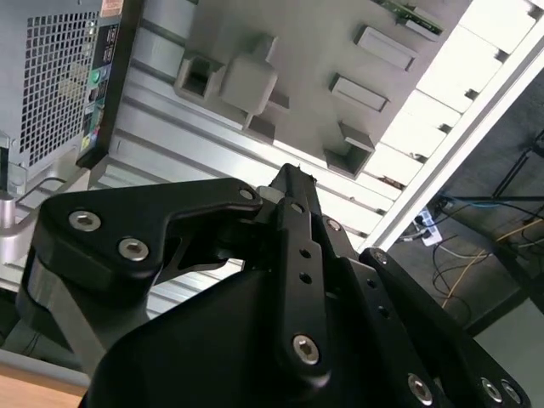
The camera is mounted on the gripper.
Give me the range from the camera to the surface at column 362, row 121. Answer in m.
0.347
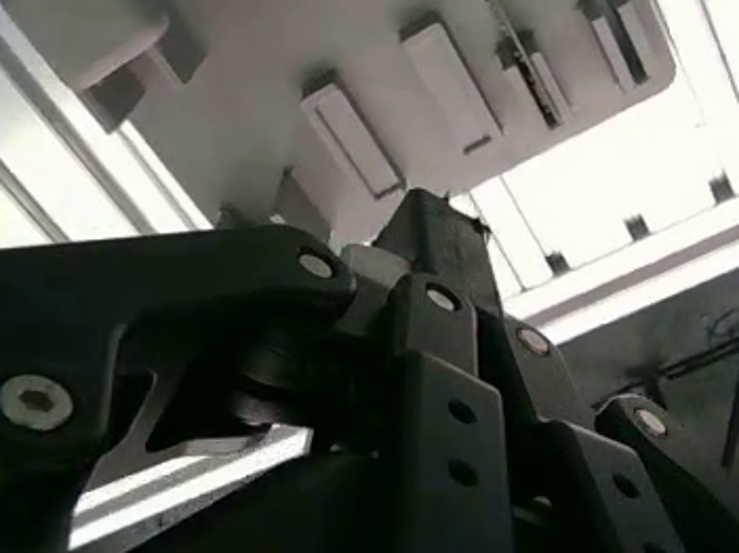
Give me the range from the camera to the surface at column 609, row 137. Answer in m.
0.360
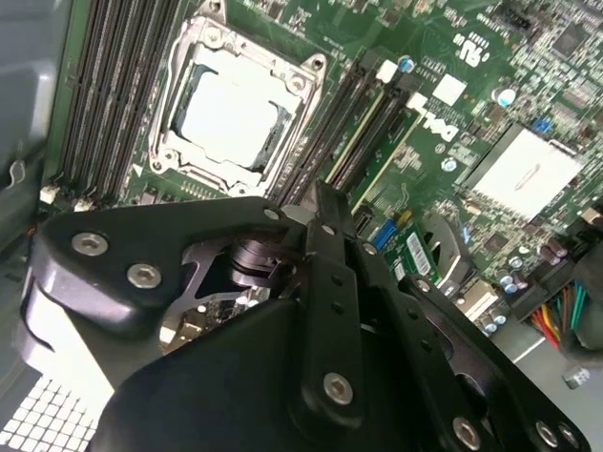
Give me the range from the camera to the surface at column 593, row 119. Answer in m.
0.201
